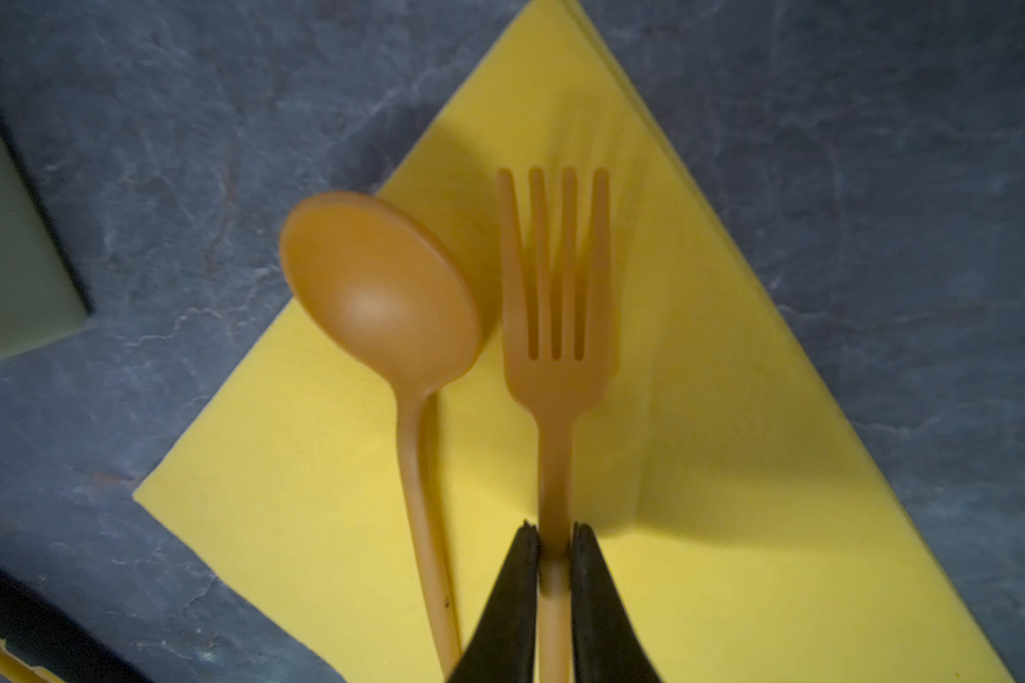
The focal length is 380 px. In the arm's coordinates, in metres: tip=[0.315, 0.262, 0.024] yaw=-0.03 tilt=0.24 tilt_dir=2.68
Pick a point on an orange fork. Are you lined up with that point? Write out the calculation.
Orange fork: at (556, 323)
Where the gripper would land: (548, 547)
Gap right in the picture ≈ 0.000 m
Gap up in the picture ≈ 0.053 m
Picture right, in the arm's axes = (cos(yaw), sin(yaw)) = (cos(-0.03), sin(-0.03)) = (1.000, -0.030)
Picture up, in the arm's axes = (-sin(yaw), cos(yaw)) = (0.030, 1.000)
Move = gap right × picture right + gap up × picture up = 0.000 × (1.000, -0.030) + 0.053 × (0.030, 1.000) = (0.002, 0.053) m
Goal = tip + move = (0.315, 0.262) + (0.002, 0.053) = (0.317, 0.315) m
Distance to move = √(0.002² + 0.053²) = 0.053 m
Lined up (within 0.02 m)? 0.053 ≥ 0.02, so no
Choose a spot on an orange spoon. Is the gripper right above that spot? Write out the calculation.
Orange spoon: at (377, 283)
Where the gripper would land: (548, 547)
Gap right in the picture ≈ -0.034 m
Gap up in the picture ≈ 0.062 m
Picture right, in the arm's axes = (cos(yaw), sin(yaw)) = (cos(-0.03), sin(-0.03)) = (1.000, -0.030)
Picture up, in the arm's axes = (-sin(yaw), cos(yaw)) = (0.030, 1.000)
Move = gap right × picture right + gap up × picture up = -0.034 × (1.000, -0.030) + 0.062 × (0.030, 1.000) = (-0.032, 0.063) m
Goal = tip + move = (0.315, 0.262) + (-0.032, 0.063) = (0.283, 0.325) m
Distance to move = √((-0.032)² + 0.063²) = 0.071 m
Lined up (within 0.02 m)? 0.071 ≥ 0.02, so no
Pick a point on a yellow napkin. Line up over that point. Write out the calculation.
Yellow napkin: at (780, 577)
Where the gripper would land: (548, 547)
Gap right in the picture ≈ 0.057 m
Gap up in the picture ≈ -0.009 m
Picture right, in the arm's axes = (cos(yaw), sin(yaw)) = (cos(-0.03), sin(-0.03)) = (1.000, -0.030)
Picture up, in the arm's axes = (-sin(yaw), cos(yaw)) = (0.030, 1.000)
Move = gap right × picture right + gap up × picture up = 0.057 × (1.000, -0.030) + (-0.009) × (0.030, 1.000) = (0.057, -0.011) m
Goal = tip + move = (0.315, 0.262) + (0.057, -0.011) = (0.372, 0.251) m
Distance to move = √(0.057² + (-0.011)²) = 0.058 m
Lined up already (within 0.02 m)? 0.058 ≥ 0.02, so no
